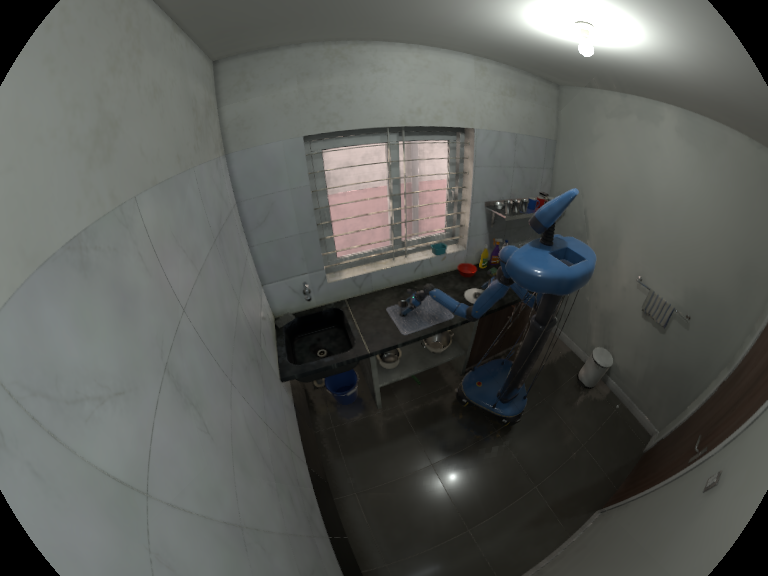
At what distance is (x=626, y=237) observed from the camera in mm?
1502

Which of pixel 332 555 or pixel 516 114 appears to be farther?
pixel 516 114

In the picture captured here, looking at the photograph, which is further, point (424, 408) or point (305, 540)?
point (424, 408)

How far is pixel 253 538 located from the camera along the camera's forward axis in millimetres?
355

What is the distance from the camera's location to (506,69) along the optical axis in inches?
53.13

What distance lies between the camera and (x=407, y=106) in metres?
1.35

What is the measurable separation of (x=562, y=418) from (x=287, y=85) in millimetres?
3173

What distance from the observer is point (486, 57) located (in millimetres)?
1242

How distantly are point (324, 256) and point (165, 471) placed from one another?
171.0 centimetres

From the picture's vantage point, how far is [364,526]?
1252mm

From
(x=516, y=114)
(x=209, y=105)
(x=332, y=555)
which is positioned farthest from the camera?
(x=516, y=114)

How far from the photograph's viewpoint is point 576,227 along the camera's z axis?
2005mm

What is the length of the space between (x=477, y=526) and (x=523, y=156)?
2909mm

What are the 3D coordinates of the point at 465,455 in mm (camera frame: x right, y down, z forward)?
(625, 1285, 1653)

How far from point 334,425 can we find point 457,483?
108.9 cm

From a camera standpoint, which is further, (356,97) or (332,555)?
(356,97)

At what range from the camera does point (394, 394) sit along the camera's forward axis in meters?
2.18

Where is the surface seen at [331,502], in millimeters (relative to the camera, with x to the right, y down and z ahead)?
(-351, 1436, 1312)

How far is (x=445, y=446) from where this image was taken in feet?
5.70

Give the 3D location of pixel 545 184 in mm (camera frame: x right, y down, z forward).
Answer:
(1602, -1027, 2109)

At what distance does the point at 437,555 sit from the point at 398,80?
3028mm

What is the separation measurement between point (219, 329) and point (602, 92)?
9.753ft

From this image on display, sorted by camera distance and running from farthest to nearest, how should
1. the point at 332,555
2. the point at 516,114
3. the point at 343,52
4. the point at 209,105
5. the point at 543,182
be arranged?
the point at 543,182 → the point at 516,114 → the point at 343,52 → the point at 209,105 → the point at 332,555
